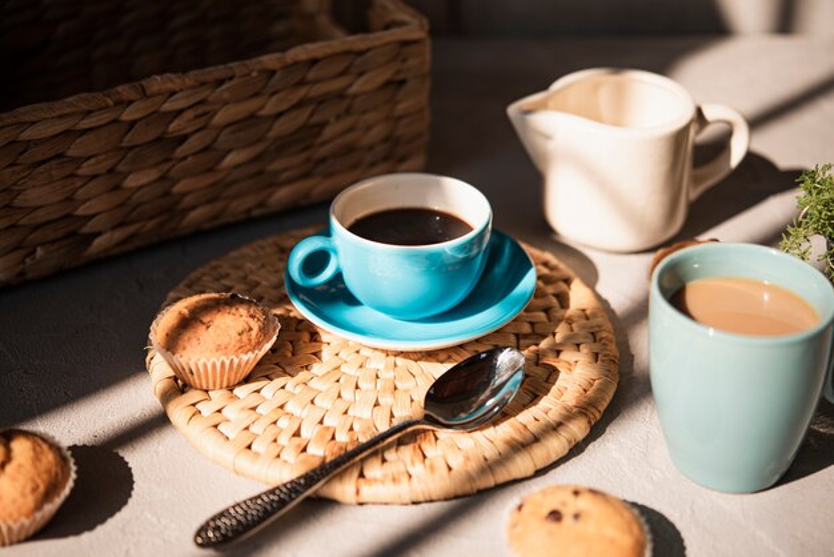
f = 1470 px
End to end, the blue saucer spans about 13.1 centimeters.
The true length of the blue ceramic cup at (393, 261), not its pixel size, is 11.7 centimeters.
For the paper cupcake liner at (216, 365), the width is 6.1 centimeters.
The width across the blue ceramic cup at (393, 261) works out to 8.2 centimeters.
Of the round woven placemat and the metal spoon, the bigger one in real life is the round woven placemat.
The real width of the white ceramic milk jug is roughly 13.8 centimeters.
